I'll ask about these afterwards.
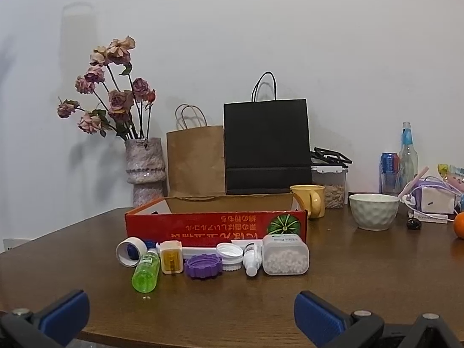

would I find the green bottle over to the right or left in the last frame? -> Left
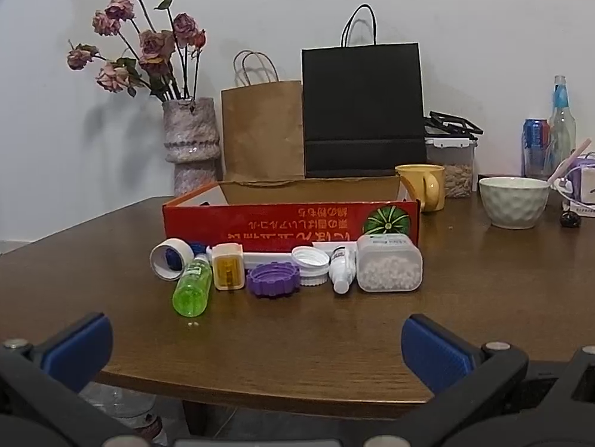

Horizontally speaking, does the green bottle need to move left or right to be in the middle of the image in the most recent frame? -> Right
